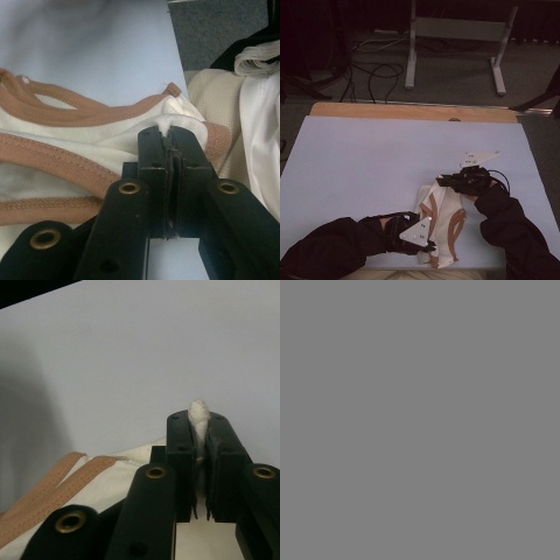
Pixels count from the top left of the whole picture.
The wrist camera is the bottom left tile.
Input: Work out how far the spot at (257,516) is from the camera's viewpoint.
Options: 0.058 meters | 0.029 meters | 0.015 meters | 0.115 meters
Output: 0.058 meters
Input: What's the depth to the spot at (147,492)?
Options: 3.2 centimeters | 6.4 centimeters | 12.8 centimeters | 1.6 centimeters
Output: 6.4 centimeters
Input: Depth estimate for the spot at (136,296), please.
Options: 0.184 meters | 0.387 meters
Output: 0.387 meters
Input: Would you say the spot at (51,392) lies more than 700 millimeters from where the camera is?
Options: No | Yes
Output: No
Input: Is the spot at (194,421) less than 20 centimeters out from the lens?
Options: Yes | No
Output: Yes
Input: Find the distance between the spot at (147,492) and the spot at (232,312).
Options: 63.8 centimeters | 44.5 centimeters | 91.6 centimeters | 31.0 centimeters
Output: 31.0 centimeters
